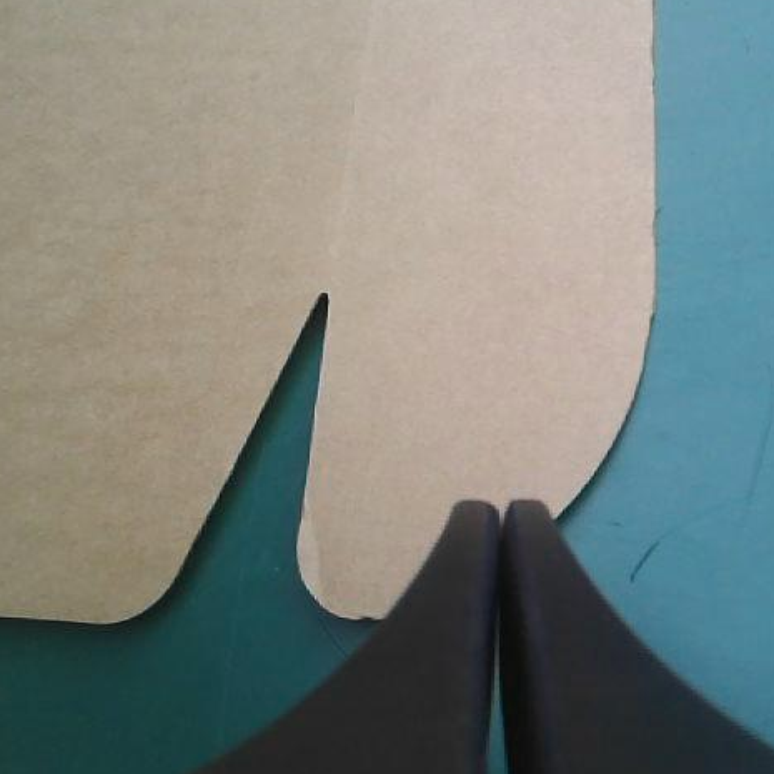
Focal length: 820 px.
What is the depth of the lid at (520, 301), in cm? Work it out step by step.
True size ≈ 9.6 cm
Edge pixels: (333, 280), (649, 317)
Size in pixels = sqrt((649 - 333)^2 + (317 - 280)^2) = 318 px
Depth = focal length * true size / size in pixels = 820 * 9.6 / 318 = 24.8 cm
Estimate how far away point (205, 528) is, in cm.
22.8
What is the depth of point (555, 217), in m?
0.25
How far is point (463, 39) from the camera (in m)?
0.28
